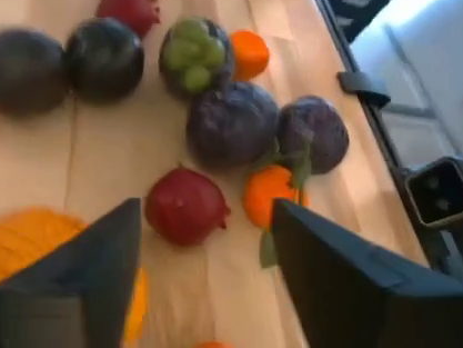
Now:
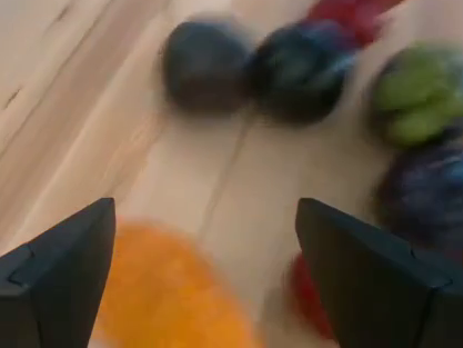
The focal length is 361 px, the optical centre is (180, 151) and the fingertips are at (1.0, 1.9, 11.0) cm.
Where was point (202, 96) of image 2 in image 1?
[28, 98]
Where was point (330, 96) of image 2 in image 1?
[134, 71]
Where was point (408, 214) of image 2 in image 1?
[206, 139]
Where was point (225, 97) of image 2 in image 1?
[50, 93]
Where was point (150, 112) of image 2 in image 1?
out of view
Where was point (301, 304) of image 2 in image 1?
[157, 229]
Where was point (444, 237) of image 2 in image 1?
[229, 147]
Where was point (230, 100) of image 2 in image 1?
[55, 95]
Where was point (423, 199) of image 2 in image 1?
[212, 126]
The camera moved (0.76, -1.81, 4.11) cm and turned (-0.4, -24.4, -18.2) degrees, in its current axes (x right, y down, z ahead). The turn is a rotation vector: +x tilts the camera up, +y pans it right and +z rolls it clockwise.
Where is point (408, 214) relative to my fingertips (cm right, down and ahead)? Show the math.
Same point in image 1: (206, 139)
Lens distortion: small
Without the rotation = (206, 139) rotated by (0.4, 24.4, 18.2) degrees = (377, 171)
Parallax in y = 171 − 214 = -43 px
Pixels from centre = 171 − 151 = 20 px
Depth = (focal length × move down − pixels from centre × move ahead) ÷ parallax = (361 × (-1.81) − 20 × 4.11) ÷ (-43) = (-653.41 − 82.2) ÷ (-43) = -735.61 ÷ (-43) = 17.1 cm
Right of the camera = (x − centre x) × depth ÷ focal length = (408 − 180) × 17.1 ÷ 361 = 10.8 cm
Down from the camera = (y − centre y) × depth ÷ focal length = (214 − 151) × 17.1 ÷ 361 = 3.0 cm
From the fingertips = (right, down, depth) − fingertips = (10.8, 3.0, 17.1) − (1.0, 1.9, 11.0) = (9.8, 1.1, 6.1) cm
Between the fingers? no
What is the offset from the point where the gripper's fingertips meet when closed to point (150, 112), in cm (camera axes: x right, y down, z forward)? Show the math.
Same point in image 1: out of view, so can't triangulate
Depth ≈ 22.6 cm
Right of the camera = (x − centre x) × depth ÷ focal length = (150 − 180) × 22.6 ÷ 361 = -1.9 cm
Down from the camera = (y − centre y) × depth ÷ focal length = (112 − 151) × 22.6 ÷ 361 = -2.4 cm
From the fingertips = (right, down, depth) − fingertips = (-1.9, -2.4, 22.6) − (1.0, 1.9, 11.0) = (-2.9, -4.3, 11.6) cm
Between the fingers? no
